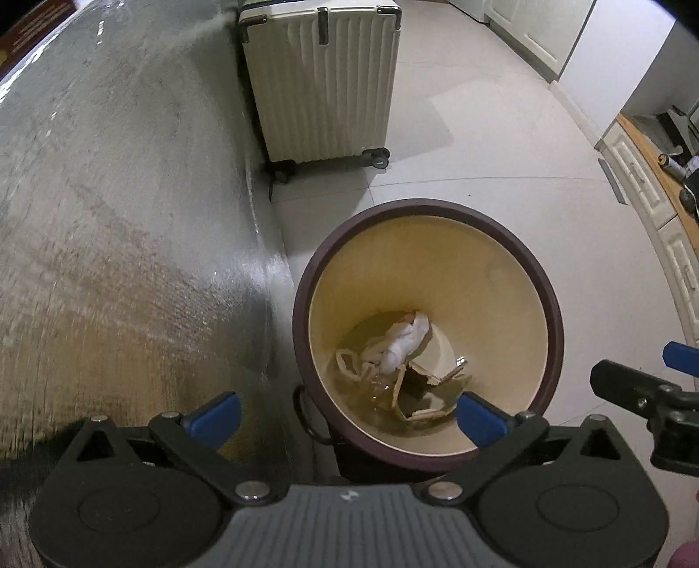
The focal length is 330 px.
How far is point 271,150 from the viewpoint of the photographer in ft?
2.591

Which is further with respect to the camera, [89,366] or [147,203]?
[147,203]

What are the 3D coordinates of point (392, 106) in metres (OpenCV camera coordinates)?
(0.162, -0.794, 1.025)

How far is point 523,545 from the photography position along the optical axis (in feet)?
0.122

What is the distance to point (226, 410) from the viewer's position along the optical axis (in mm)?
124

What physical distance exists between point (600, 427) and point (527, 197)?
108.7cm

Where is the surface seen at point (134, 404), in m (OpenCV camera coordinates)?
(-0.090, 0.035, 0.112)

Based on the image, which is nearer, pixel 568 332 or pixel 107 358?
pixel 107 358

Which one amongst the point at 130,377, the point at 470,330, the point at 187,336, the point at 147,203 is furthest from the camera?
the point at 470,330

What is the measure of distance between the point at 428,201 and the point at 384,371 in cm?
25.2

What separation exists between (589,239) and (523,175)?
32.7 centimetres

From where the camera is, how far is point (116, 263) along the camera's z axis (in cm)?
11.2

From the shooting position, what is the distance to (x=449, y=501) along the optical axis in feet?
0.178

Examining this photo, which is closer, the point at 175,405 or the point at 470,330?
the point at 175,405

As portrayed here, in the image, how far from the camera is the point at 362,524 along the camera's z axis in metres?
0.048

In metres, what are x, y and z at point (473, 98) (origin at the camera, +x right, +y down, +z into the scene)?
(0.522, -0.928, 1.070)

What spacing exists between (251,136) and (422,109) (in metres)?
0.754

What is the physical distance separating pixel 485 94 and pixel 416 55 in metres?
0.403

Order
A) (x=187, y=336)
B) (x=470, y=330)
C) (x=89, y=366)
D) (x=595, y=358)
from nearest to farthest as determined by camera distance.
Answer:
(x=89, y=366) < (x=187, y=336) < (x=470, y=330) < (x=595, y=358)

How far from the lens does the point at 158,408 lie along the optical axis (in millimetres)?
132

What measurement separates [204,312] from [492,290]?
0.296m

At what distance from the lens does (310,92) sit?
627 millimetres

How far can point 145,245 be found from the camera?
5.47 inches
